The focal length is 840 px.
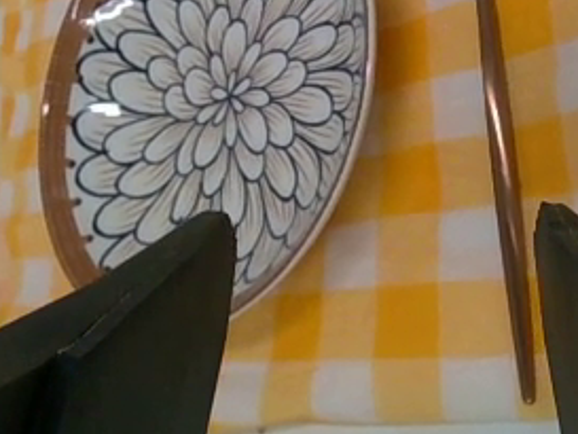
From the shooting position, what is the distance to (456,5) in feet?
0.960

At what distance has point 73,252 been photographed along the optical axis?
396 mm

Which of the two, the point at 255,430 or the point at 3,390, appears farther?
the point at 255,430

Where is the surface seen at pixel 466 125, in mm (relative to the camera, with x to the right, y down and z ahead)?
(62, -31, 285)

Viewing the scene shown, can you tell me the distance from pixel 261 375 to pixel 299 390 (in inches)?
0.86

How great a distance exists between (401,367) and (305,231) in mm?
57

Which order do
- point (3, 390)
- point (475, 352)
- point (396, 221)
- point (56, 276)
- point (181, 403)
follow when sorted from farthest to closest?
point (56, 276), point (396, 221), point (475, 352), point (181, 403), point (3, 390)

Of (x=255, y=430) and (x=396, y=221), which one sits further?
(x=255, y=430)

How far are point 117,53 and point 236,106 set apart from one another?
0.281 ft

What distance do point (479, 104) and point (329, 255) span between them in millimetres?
82

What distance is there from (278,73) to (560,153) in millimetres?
137

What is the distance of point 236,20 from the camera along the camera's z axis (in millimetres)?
375

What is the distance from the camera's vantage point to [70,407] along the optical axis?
85 mm

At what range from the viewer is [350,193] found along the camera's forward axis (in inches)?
12.51

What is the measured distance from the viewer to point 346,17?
322 millimetres

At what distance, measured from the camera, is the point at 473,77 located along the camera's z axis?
0.934 feet

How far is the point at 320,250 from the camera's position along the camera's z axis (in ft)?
1.064

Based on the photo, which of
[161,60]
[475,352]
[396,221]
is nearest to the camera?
[475,352]

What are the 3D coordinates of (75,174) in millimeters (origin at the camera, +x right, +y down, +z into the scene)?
(-99, -21, 413)

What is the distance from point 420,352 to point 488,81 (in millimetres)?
95

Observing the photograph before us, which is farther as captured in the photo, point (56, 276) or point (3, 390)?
point (56, 276)

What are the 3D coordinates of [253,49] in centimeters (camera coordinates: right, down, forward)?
(-1.5, -7.3, 36.4)

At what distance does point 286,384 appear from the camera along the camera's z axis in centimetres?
32.4
